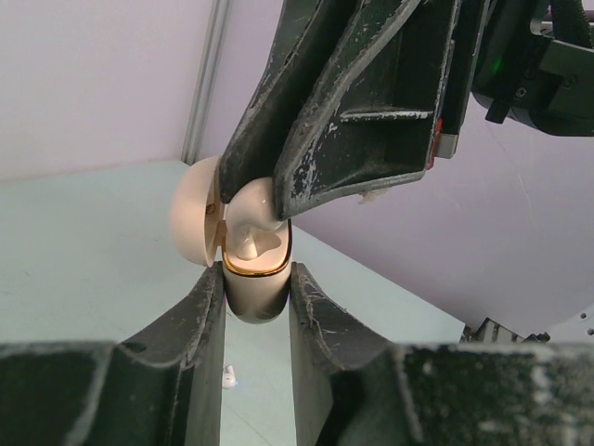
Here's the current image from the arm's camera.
> Does the camera see the spot at pixel (x=130, y=254) at a greater distance than the spot at pixel (x=342, y=237)?
No.
> Would you say the spot at pixel (x=436, y=280) or the spot at pixel (x=366, y=32) is farther from the camera?
The spot at pixel (x=436, y=280).
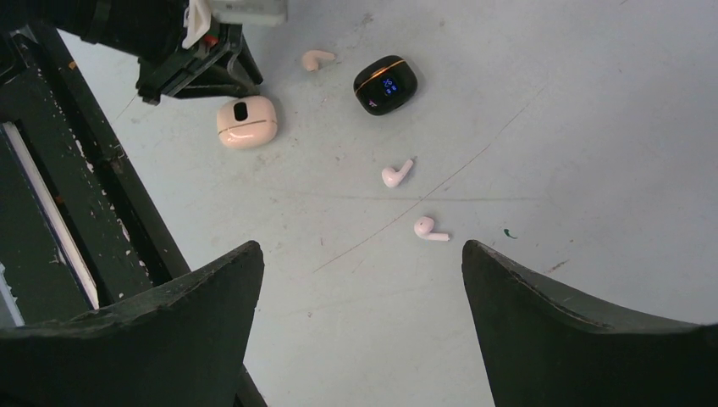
> Would you say the spot at pixel (x=593, y=316) or the spot at pixel (x=389, y=364) is farther from the camera?
The spot at pixel (x=389, y=364).
